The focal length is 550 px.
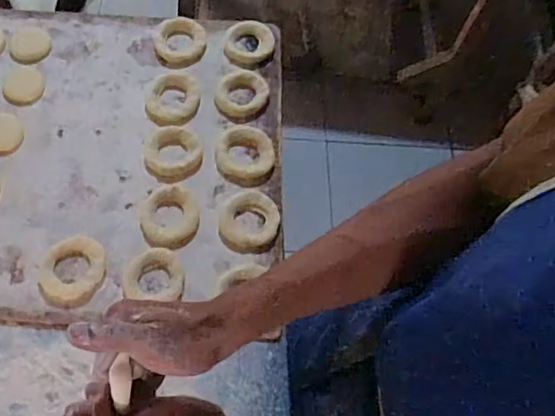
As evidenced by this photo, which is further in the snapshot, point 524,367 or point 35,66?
point 35,66

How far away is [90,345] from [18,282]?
23.9 centimetres

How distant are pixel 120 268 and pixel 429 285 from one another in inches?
11.64

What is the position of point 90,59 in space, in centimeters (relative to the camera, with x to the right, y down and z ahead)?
(-23.6, -18.9, 67.8)

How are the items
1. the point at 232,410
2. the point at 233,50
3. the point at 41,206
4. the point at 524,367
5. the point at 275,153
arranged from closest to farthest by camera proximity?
the point at 524,367 < the point at 232,410 < the point at 41,206 < the point at 275,153 < the point at 233,50

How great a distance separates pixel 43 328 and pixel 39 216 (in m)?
0.12

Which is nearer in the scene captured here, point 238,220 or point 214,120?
point 238,220

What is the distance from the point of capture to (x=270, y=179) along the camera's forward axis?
630mm

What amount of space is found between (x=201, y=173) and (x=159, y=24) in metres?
0.23

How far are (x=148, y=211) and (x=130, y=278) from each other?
0.08 m

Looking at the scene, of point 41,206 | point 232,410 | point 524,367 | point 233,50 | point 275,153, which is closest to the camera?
point 524,367

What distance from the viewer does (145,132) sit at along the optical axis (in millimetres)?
627

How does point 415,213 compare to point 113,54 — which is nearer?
point 415,213

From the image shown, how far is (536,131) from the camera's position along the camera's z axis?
1.418 feet

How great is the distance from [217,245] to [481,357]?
0.891 ft

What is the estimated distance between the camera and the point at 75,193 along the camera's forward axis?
58.5 cm

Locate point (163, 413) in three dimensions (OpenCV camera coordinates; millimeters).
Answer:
(-85, 155, 405)

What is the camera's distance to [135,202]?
59.0 centimetres

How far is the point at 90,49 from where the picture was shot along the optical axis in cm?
68.7

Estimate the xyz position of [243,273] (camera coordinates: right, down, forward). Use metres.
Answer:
(-0.035, 0.067, 0.565)

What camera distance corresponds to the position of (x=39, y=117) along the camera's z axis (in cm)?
62.2

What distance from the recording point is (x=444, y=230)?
0.43 m

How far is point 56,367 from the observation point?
0.50 meters
